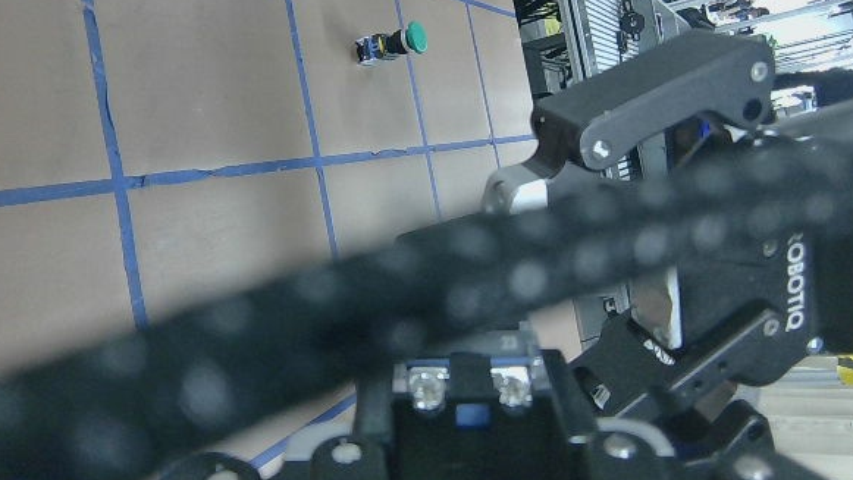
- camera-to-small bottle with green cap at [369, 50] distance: 79.9 cm
